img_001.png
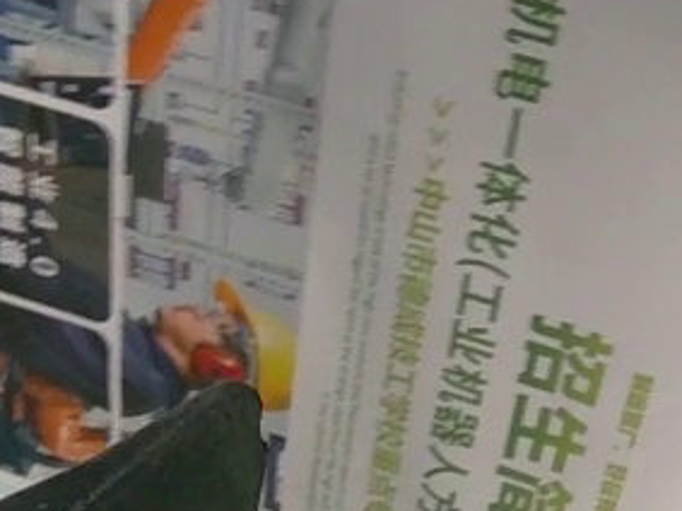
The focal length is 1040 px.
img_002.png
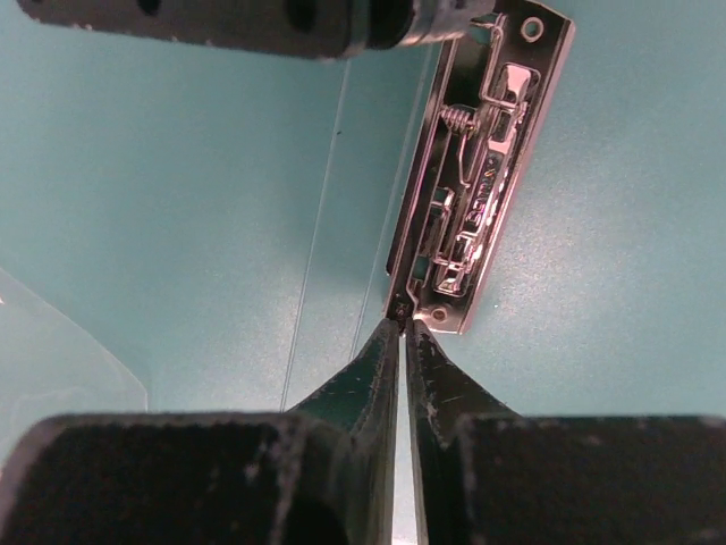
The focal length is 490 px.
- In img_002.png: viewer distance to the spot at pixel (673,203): 0.142 m
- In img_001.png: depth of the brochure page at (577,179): 0.211 m
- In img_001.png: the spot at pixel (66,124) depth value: 0.261 m
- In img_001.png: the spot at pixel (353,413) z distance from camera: 0.260 m
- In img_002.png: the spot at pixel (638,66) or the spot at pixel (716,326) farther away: The spot at pixel (716,326)
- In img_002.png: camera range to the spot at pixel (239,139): 0.144 m
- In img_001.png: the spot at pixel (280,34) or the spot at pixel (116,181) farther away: The spot at pixel (116,181)
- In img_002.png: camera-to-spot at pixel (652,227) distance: 0.145 m
